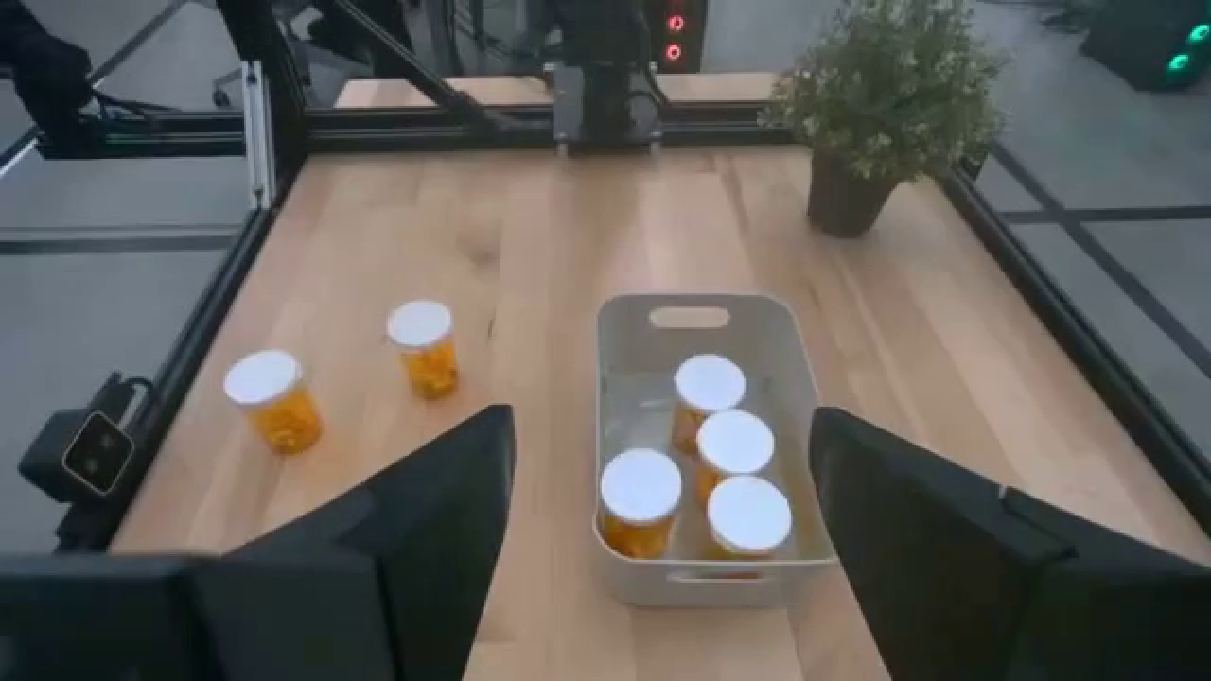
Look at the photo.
true width of the white cap at (x=640, y=475) = 1.7 inches
